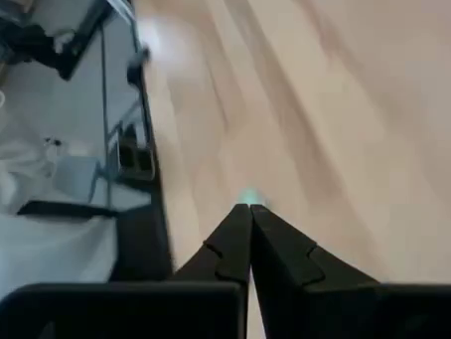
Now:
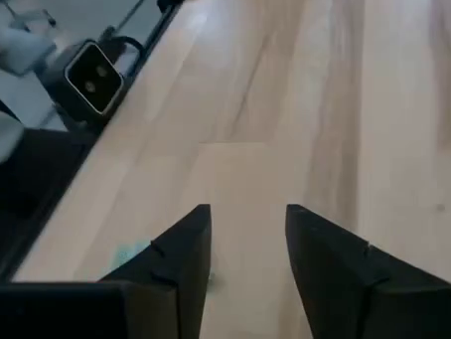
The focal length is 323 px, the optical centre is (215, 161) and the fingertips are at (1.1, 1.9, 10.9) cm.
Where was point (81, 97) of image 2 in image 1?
[137, 178]
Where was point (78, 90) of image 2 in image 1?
[133, 175]
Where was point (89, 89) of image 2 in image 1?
[137, 170]
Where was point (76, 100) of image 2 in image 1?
[135, 180]
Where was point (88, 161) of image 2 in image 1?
[168, 207]
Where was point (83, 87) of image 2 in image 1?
[134, 170]
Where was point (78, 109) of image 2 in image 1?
[140, 182]
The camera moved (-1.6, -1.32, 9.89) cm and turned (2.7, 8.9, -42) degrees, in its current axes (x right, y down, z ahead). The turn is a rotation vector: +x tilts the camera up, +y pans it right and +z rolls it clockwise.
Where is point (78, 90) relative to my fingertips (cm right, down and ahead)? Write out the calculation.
In image 1: (133, 175)
Lens distortion: too large to triangulate
Depth ≈ 25.7 cm
Right of the camera = (x − centre x) × depth / focal length = (78 − 215) × 25.7 / 323 = -10.9 cm
Down from the camera = (y − centre y) × depth / focal length = (90 − 161) × 25.7 / 323 = -5.6 cm
From the fingertips = (right, down, depth) − fingertips = (-10.9, -5.6, 25.7) − (1.1, 1.9, 10.9) = (-12.0, -7.5, 14.8) cm
If I closed now, would that point be between the fingertips? no
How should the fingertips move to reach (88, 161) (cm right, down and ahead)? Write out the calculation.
In image 1: (168, 207)
Lens distortion: small
Without the rotation = (168, 207) rotated by (-2.7, -8.9, 42) degrees = (94, 160)
Parallax in x = 94 − 88 = 6 px, too small to triangulate
Depth ≈ 25.6 cm
Right of the camera = (x − centre x) × depth / focal length = (88 − 215) × 25.6 / 323 = -10.1 cm
Down from the camera = (y − centre y) × depth / focal length = (161 − 161) × 25.6 / 323 = 0.0 cm
From the fingertips = (right, down, depth) − fingertips = (-10.1, 0.0, 25.6) − (1.1, 1.9, 10.9) = (-11.2, -1.9, 14.7) cm
If I closed now, would that point be between the fingertips? no
